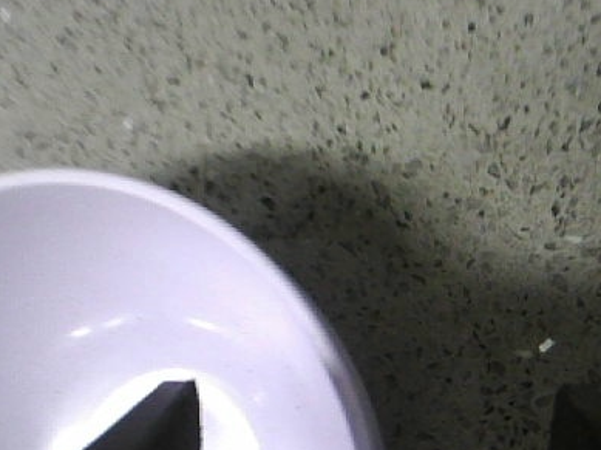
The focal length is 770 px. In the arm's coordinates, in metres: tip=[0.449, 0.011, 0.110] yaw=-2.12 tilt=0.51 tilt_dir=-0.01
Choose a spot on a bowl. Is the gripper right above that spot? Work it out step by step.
Bowl: pixel (51, 294)
Where the gripper would land: (378, 443)
Error right in the picture ≈ -0.084 m
Error up in the picture ≈ 0.022 m
Picture right, in the arm's axes = (cos(yaw), sin(yaw)) = (cos(-2.12), sin(-2.12)) = (-0.522, -0.853)
Picture up, in the arm's axes = (-sin(yaw), cos(yaw)) = (0.853, -0.522)
Move = error right · picture right + error up · picture up = -0.084 · (-0.522, -0.853) + 0.022 · (0.853, -0.522) = (0.063, 0.060) m
Goal = tip + move = (0.449, 0.011) + (0.063, 0.060) = (0.512, 0.071) m
Distance to move = √(0.063² + 0.060²) = 0.087 m
Lined up (within 0.02 m)? 0.087 ≥ 0.02, so no
